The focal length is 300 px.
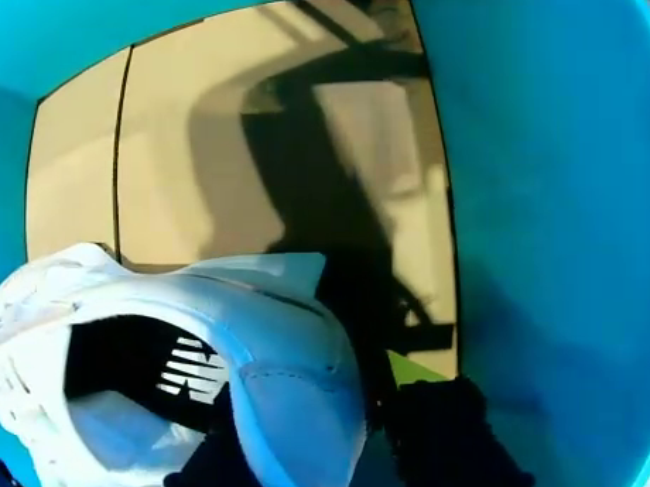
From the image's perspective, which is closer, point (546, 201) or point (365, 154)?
point (546, 201)

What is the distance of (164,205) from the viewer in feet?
0.533

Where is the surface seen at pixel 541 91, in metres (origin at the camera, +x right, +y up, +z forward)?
(0.064, 0.046, 0.063)

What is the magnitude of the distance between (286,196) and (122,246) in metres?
0.117

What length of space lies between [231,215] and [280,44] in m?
0.112

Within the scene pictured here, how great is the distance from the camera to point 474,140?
0.116 meters

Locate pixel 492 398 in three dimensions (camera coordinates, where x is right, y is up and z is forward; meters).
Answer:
(0.078, -0.076, 0.113)

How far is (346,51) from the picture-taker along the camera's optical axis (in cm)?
15.5

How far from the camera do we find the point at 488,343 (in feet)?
0.394

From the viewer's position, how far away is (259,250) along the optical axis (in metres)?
0.159

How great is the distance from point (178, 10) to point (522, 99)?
0.714ft

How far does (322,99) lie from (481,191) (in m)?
0.100

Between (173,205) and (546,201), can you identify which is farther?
(173,205)

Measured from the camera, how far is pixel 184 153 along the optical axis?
16.1cm

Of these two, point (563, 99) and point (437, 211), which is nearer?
point (563, 99)

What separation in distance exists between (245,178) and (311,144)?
0.041m

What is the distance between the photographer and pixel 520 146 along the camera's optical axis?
0.267ft

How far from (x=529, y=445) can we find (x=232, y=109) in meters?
0.224

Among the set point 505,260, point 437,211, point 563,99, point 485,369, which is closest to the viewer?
point 563,99

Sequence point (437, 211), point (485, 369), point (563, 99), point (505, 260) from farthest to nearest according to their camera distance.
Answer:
point (437, 211) → point (485, 369) → point (505, 260) → point (563, 99)

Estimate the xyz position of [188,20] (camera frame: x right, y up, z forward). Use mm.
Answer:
(-105, 162, 157)

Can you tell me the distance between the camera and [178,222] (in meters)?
0.162

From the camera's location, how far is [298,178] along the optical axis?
0.158 metres
